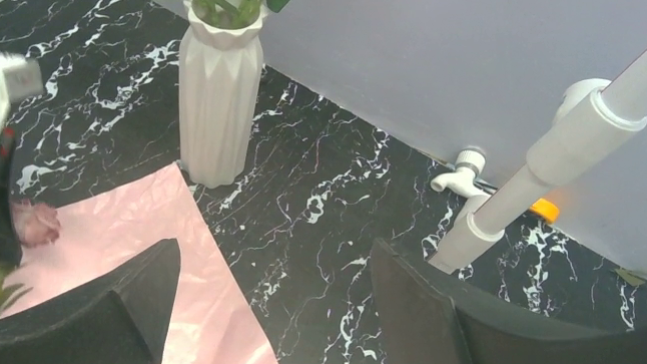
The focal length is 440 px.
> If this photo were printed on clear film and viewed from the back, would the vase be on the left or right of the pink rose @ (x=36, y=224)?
left
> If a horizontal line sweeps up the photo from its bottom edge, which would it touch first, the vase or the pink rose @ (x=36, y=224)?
the pink rose
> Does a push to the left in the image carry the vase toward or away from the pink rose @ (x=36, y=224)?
toward
